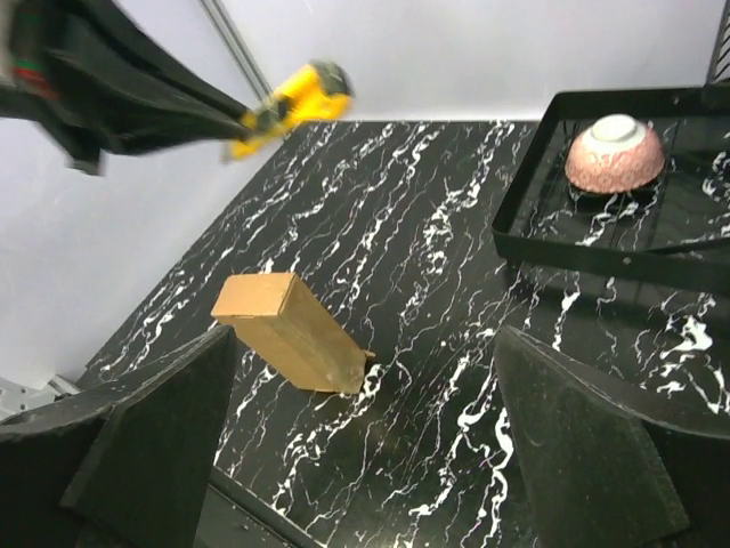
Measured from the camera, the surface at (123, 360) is 0.761m away.
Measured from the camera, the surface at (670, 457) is 0.063m away.
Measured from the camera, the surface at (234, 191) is 1.033m away.
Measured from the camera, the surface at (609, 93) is 0.615m away.
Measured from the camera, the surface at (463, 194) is 0.706m away.
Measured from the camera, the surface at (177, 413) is 0.104m away.
